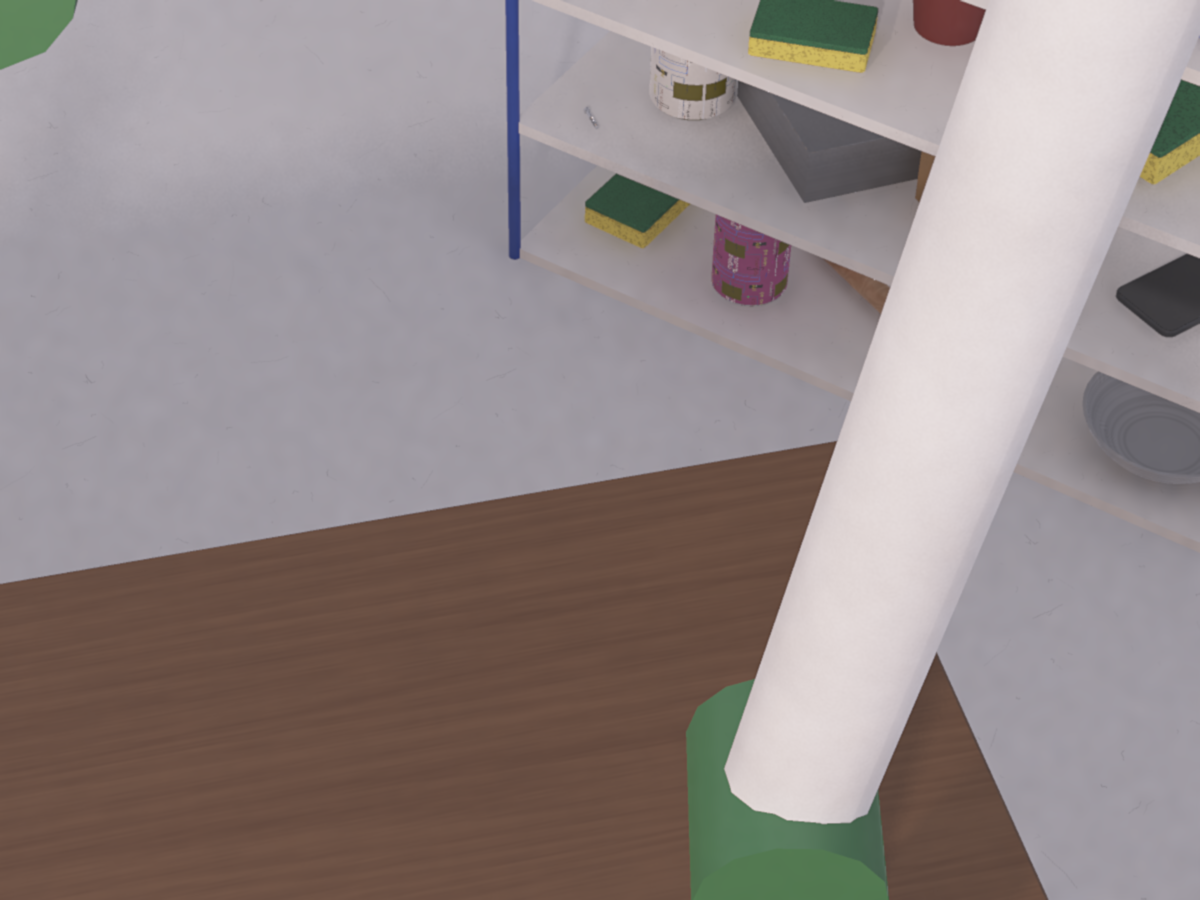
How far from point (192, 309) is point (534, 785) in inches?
55.43

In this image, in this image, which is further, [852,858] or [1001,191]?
[852,858]

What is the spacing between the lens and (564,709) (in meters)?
0.956

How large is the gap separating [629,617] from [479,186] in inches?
57.28

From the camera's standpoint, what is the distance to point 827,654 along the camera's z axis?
64.0 centimetres

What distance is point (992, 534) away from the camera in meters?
2.076

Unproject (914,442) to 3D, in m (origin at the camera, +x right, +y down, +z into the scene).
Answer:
(0.077, -0.002, 0.580)

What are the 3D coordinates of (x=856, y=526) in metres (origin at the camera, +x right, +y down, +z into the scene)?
(0.066, 0.020, 0.607)

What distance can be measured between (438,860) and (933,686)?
0.218m

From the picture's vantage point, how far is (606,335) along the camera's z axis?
7.372 feet

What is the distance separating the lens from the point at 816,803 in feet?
2.241

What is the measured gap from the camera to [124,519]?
207.0 cm

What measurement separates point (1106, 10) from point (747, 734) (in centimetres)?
27.3

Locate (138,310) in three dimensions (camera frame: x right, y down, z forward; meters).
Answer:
(-0.443, -0.134, 2.260)

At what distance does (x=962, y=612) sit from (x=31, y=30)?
151.9cm

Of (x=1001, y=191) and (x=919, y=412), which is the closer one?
(x=1001, y=191)

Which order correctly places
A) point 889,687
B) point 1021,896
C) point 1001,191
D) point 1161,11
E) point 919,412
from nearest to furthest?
point 1161,11, point 1001,191, point 919,412, point 889,687, point 1021,896

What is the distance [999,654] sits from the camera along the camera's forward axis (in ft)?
6.496

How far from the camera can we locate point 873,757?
0.672m

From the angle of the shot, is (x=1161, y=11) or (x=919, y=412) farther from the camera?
(x=919, y=412)

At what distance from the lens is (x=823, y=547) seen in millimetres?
623

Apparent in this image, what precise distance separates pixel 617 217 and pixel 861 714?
1685mm

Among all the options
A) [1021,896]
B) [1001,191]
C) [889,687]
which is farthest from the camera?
[1021,896]
